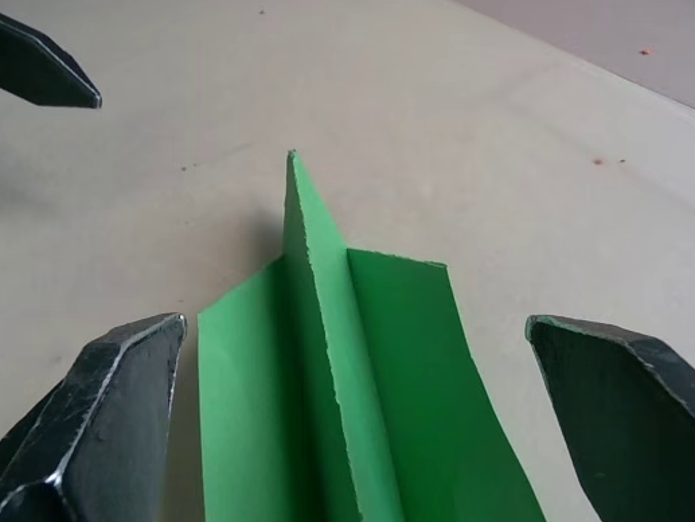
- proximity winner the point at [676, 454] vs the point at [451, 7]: The point at [676, 454].
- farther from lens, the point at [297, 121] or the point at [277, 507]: The point at [297, 121].
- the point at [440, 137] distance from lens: 21.7 centimeters.
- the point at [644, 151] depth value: 19.8 centimeters.
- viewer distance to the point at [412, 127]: 22.3 centimeters.
